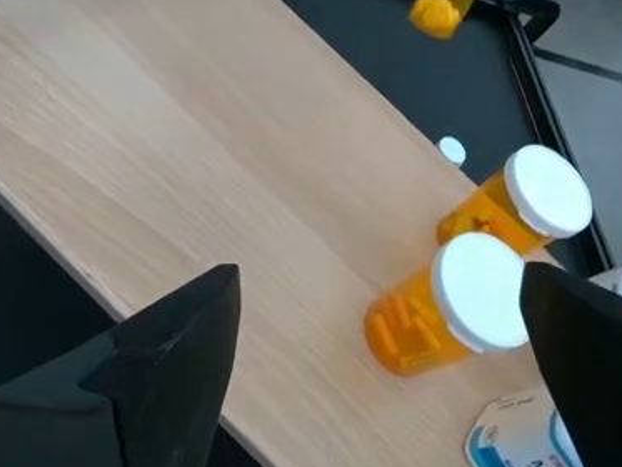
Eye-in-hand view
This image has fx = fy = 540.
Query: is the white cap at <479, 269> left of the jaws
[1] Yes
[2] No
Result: [2]
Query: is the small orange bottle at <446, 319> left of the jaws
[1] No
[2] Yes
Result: [1]
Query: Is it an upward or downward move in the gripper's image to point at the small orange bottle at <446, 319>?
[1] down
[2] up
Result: [1]
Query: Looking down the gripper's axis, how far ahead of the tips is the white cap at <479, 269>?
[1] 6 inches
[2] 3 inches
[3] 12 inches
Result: [2]
